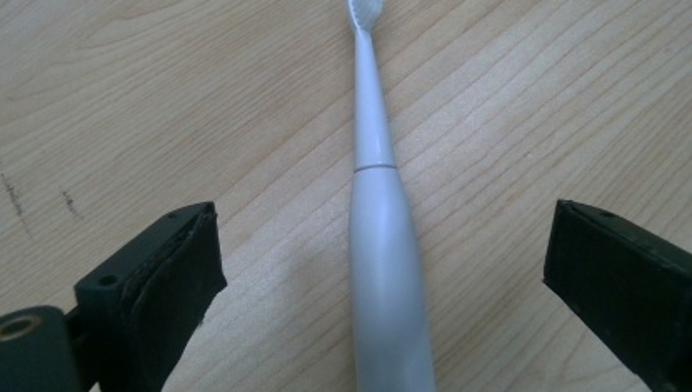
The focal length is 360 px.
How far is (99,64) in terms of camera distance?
6.57 inches

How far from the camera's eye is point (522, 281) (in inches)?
5.18

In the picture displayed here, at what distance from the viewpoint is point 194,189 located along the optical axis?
151mm

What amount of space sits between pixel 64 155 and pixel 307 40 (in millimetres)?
120

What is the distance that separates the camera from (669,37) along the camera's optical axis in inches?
5.68

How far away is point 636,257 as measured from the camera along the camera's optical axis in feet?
0.23

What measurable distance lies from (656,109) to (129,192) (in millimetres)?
215

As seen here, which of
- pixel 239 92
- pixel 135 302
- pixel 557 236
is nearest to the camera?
pixel 135 302

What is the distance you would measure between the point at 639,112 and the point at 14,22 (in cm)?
28.4

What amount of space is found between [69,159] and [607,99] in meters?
0.23

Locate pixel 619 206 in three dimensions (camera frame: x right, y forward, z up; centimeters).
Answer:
(10.1, 13.4, -0.4)

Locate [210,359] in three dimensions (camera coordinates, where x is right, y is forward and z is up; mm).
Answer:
(-51, 136, -62)

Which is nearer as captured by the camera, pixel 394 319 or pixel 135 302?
pixel 135 302

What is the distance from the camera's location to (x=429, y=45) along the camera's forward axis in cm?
15.3

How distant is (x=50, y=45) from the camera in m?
0.17

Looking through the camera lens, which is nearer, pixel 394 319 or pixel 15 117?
pixel 394 319

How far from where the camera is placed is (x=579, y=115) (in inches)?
5.57
